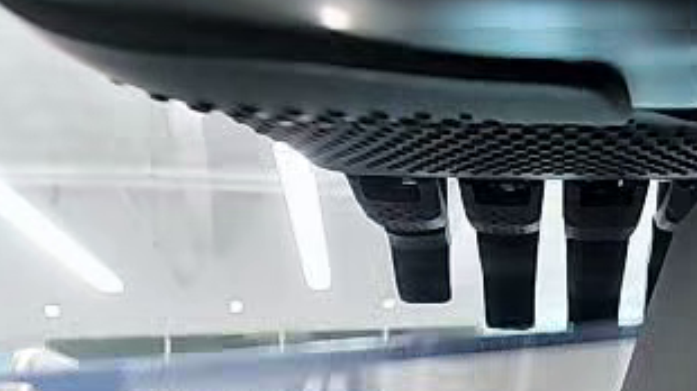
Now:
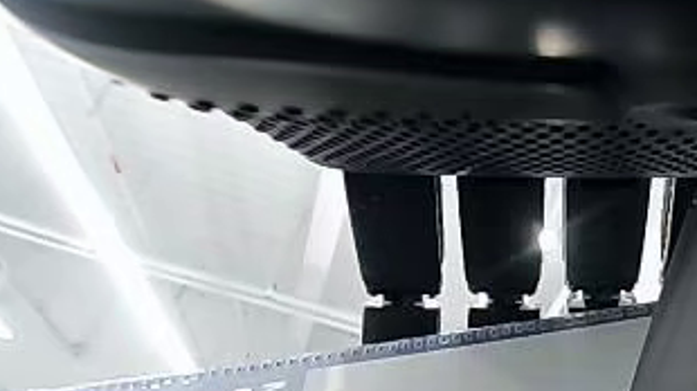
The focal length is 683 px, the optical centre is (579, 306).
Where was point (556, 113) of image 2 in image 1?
on the gripper
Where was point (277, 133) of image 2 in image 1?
on the gripper
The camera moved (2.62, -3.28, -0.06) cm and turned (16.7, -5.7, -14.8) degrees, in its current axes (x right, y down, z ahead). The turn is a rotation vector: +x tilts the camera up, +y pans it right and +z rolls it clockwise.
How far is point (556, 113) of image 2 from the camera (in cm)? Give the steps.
Match in image 1: it moves with the camera, so can't triangulate
Estimated depth: about 7.0 cm
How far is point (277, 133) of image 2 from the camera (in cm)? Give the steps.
Match in image 1: it moves with the camera, so can't triangulate
Estimated depth: about 8.8 cm
